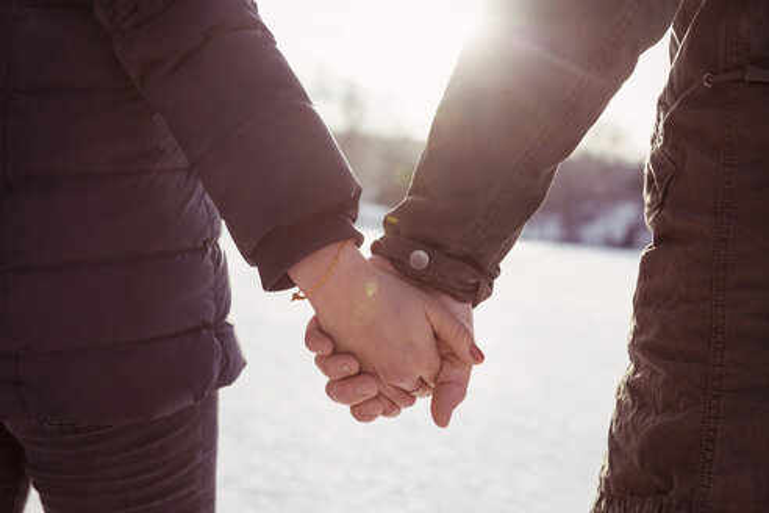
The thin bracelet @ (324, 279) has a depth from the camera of 962 millimetres.
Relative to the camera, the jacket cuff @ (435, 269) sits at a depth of 1022 millimetres.
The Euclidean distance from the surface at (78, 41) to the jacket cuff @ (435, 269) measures 342 millimetres.
